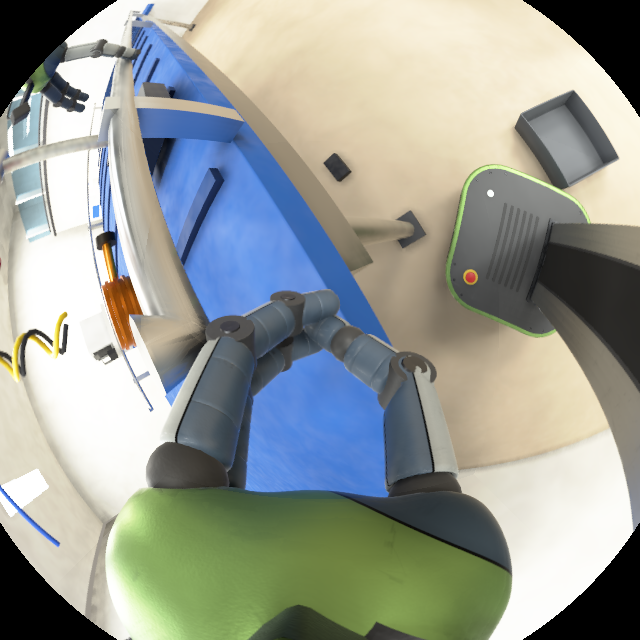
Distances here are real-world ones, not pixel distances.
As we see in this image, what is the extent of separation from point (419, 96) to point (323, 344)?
1144 millimetres

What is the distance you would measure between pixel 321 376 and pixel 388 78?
124.4cm

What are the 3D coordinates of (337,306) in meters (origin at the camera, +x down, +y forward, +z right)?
(-0.007, 0.113, 0.009)

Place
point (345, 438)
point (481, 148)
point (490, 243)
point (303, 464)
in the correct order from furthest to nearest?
point (481, 148)
point (490, 243)
point (303, 464)
point (345, 438)

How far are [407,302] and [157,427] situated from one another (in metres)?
4.782

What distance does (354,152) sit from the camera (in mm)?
846

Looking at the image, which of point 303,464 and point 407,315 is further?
point 407,315

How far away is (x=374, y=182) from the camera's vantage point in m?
0.863

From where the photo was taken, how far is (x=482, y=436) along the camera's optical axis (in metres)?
0.961

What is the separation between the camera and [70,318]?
8.568ft

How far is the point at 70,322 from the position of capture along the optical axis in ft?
8.518

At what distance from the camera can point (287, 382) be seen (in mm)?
264

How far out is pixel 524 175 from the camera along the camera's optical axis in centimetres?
36.5

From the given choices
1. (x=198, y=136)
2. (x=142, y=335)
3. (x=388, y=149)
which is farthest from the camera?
(x=388, y=149)

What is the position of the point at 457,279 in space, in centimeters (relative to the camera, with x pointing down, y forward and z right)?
(-12.6, 61.4, 42.8)

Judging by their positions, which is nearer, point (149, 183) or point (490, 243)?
point (149, 183)

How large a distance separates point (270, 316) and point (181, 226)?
0.316 meters

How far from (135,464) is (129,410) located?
1.072 metres

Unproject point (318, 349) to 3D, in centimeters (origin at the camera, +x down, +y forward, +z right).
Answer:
(1.6, 12.4, -0.1)

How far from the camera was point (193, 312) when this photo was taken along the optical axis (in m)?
0.077

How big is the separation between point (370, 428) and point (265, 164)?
297 millimetres

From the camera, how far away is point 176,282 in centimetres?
7.5

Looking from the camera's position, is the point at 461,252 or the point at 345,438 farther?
the point at 461,252
